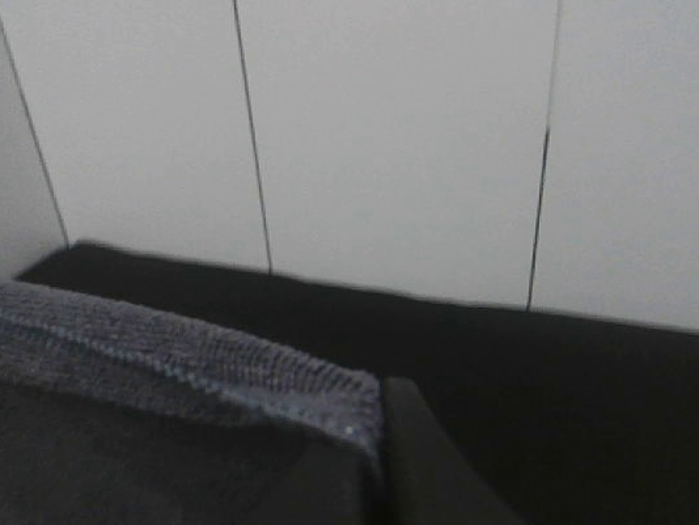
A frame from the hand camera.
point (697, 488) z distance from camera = 48.5 cm
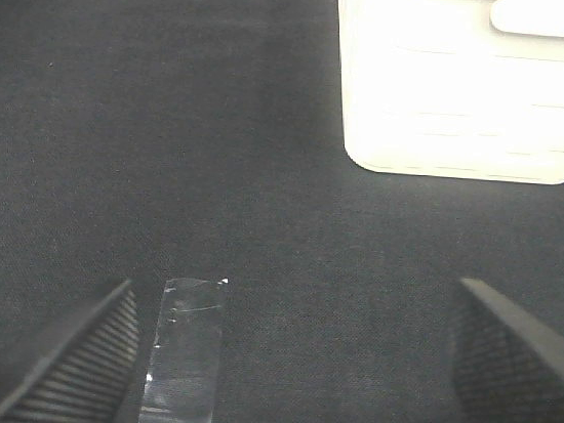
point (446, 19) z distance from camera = 33.5 cm
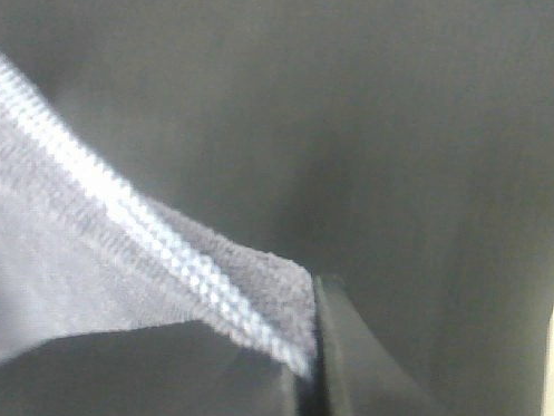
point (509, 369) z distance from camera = 44.5 cm
